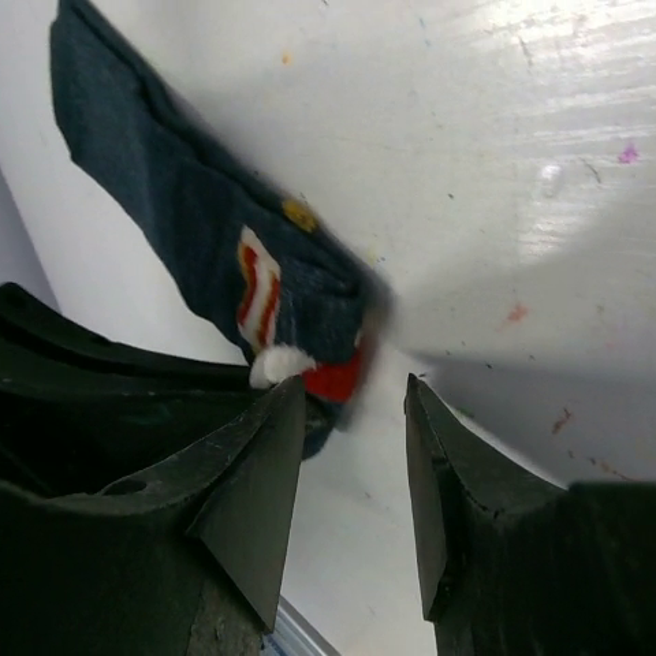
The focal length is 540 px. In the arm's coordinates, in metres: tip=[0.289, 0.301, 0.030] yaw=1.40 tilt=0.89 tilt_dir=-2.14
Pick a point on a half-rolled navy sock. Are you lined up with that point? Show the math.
Half-rolled navy sock: at (250, 260)
Going straight down, the gripper lands at: (402, 364)
Offset right in the image ≈ -0.055 m
Offset up in the image ≈ 0.020 m
Image right, in the arm's axes = (cos(yaw), sin(yaw)) = (cos(1.40), sin(1.40)) = (0.170, 0.985)
Image up, in the arm's axes = (-sin(yaw), cos(yaw)) = (-0.985, 0.170)
Move = offset right * image right + offset up * image up = -0.055 * (0.170, 0.985) + 0.020 * (-0.985, 0.170) = (-0.029, -0.051) m
Target = tip + move = (0.289, 0.301) + (-0.029, -0.051) = (0.260, 0.250) m
Length of the move = sqrt((-0.029)^2 + (-0.051)^2) = 0.059 m
Lined up (within 0.02 m)? 0.059 >= 0.02, so no
